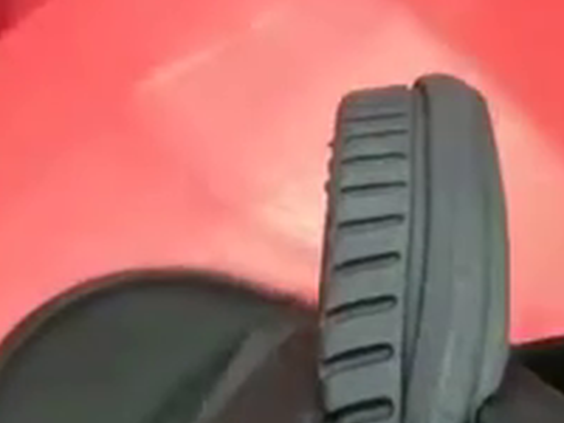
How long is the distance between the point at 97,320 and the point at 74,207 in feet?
0.203

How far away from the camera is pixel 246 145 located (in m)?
0.323

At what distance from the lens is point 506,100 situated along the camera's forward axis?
1.192 feet

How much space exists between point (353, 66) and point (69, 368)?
0.167 meters

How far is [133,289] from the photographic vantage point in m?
0.256

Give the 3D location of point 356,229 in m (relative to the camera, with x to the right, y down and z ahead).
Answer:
(0.008, 0.002, 0.101)

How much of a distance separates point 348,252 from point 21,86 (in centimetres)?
23.7

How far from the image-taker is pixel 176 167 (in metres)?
0.313

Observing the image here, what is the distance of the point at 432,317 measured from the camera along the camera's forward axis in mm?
91

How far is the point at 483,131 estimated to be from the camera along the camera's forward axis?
0.355 feet

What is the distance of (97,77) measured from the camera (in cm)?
31.8

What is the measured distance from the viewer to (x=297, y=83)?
1.111 ft

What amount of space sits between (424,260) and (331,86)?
0.824 ft

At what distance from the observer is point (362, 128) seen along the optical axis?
11.1 cm

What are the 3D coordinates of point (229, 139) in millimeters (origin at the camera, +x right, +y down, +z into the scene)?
(-18, -25, 322)

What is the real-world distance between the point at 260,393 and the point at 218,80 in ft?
0.833

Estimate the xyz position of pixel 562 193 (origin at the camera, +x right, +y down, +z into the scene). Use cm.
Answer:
(10.9, -0.7, 35.3)

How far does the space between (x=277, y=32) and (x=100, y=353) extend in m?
0.154
